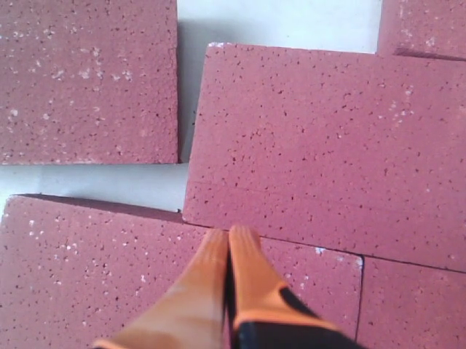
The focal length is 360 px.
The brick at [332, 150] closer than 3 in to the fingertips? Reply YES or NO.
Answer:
NO
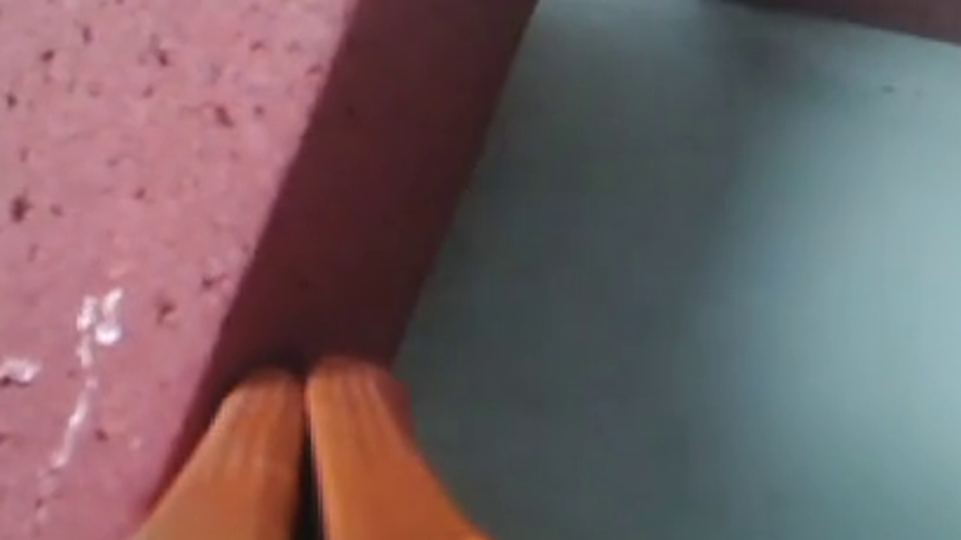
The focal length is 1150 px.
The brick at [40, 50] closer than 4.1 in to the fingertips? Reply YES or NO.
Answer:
YES
